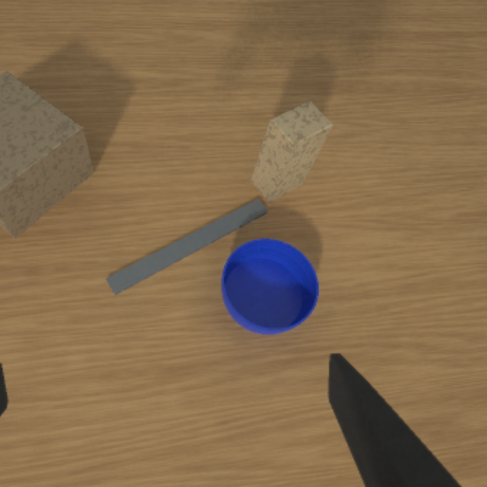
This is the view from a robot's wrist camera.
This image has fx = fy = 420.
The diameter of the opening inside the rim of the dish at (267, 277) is 2.7 inches.
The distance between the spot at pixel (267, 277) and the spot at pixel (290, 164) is 3.5 inches.
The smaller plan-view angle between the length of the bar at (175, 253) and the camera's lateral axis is 35°.
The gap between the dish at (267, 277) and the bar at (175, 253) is 1.0 inches.
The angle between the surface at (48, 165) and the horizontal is 90°.
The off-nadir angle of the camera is 29°.
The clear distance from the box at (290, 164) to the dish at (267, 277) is 1.9 inches.
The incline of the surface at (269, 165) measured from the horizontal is 90°.
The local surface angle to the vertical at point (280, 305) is 90°.
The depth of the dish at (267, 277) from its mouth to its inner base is 1.0 inches.
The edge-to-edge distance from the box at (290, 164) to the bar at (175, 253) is 0.3 inches.
